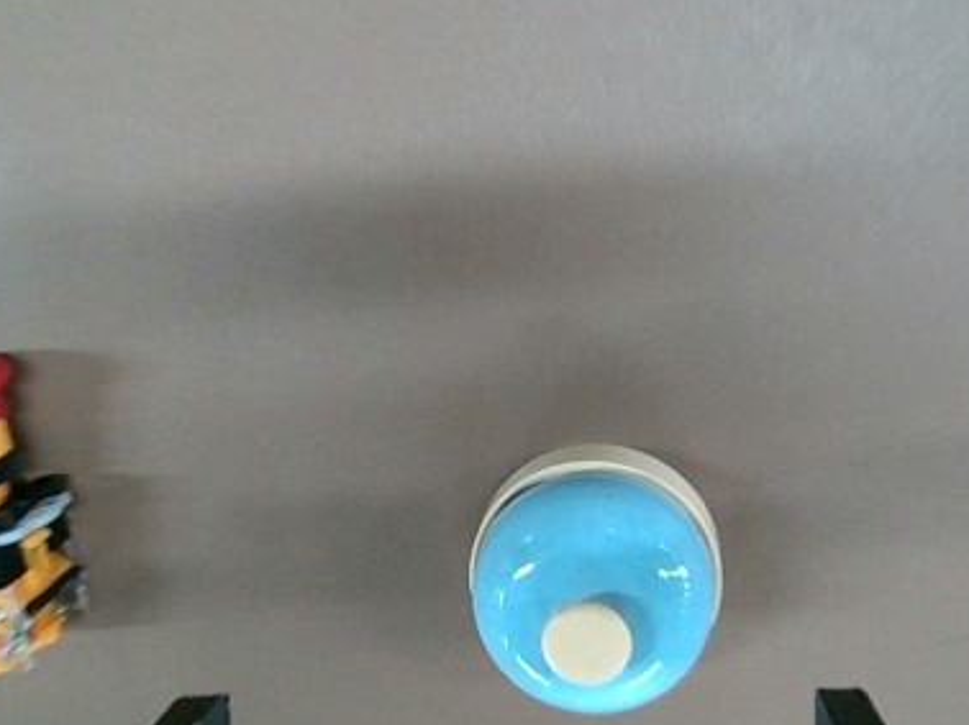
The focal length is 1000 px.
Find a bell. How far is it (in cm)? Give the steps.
Position in the image: (596, 587)
Edge pixels: (596, 447), (596, 713)
Size in pixels = 713 - 447 = 266 px
True size ≈ 6.3 cm
Distance = focal length × true size / size in pixels = 1000 × 6.3 / 266 = 23.7 cm
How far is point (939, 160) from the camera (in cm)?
23.1
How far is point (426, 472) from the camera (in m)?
0.26
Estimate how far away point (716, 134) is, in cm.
23.4
